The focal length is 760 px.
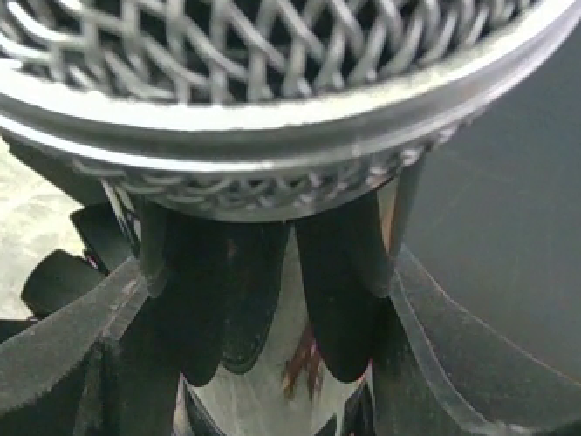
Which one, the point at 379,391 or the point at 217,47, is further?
the point at 379,391

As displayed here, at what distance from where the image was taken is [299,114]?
2.55 inches

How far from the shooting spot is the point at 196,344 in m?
0.119

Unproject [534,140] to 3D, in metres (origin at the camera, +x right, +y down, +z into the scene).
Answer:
(0.135, -0.043, 0.415)

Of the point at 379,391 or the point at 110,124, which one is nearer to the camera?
the point at 110,124

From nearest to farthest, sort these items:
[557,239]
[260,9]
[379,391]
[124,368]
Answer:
1. [260,9]
2. [124,368]
3. [379,391]
4. [557,239]

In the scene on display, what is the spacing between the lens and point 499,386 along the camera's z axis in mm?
76

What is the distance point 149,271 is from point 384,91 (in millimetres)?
54

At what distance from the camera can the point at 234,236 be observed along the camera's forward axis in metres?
0.095

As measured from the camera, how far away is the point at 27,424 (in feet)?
0.219

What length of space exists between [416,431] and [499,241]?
39.1cm

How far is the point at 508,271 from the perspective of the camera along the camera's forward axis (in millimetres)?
466

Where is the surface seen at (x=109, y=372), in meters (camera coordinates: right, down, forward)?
(-0.021, 0.018, 0.092)

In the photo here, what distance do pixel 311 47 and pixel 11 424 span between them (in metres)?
0.039

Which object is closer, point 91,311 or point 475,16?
point 475,16

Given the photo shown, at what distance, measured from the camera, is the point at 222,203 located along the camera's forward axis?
0.079 metres

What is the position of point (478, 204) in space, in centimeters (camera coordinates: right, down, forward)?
(11.1, -0.8, 44.6)

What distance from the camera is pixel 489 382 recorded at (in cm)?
7.7

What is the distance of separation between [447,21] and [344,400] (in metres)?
0.088

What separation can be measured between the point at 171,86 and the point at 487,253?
42.1 cm

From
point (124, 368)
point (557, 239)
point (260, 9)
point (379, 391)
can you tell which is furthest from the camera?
point (557, 239)

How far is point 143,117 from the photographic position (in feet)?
0.212
